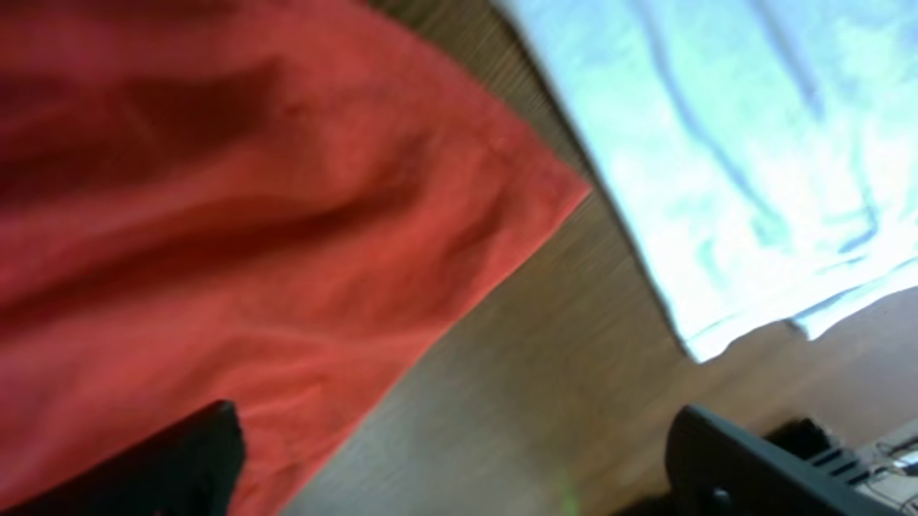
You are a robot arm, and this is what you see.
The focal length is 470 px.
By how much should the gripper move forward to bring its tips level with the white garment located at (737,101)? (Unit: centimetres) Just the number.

10.9

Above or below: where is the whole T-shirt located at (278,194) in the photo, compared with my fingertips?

above

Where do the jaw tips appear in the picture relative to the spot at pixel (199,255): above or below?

below

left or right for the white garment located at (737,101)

right

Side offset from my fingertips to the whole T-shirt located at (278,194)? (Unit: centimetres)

7.2 left

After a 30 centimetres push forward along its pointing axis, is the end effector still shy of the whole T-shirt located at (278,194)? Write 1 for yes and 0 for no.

0

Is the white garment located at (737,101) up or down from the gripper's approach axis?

up

